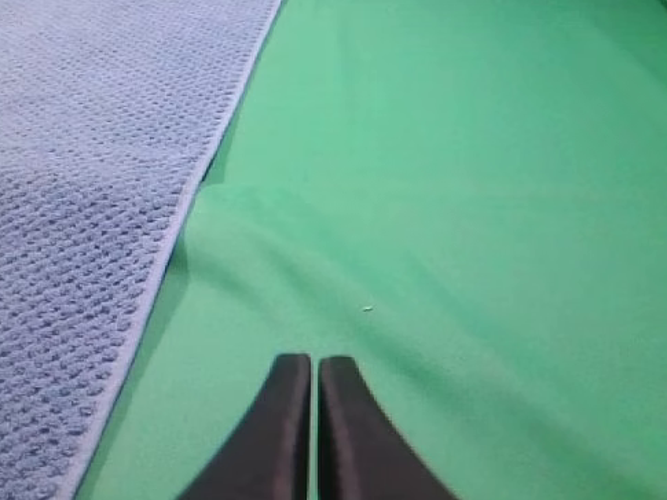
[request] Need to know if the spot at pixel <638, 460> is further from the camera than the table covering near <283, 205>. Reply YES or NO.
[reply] NO
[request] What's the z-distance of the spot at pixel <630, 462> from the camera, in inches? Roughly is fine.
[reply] 10 in
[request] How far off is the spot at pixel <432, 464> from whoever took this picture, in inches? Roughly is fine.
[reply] 10 in
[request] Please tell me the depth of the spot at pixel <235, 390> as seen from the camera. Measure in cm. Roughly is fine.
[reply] 28 cm
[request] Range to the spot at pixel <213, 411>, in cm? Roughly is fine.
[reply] 28 cm
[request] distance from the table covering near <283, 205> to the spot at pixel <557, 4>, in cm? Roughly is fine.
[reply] 36 cm
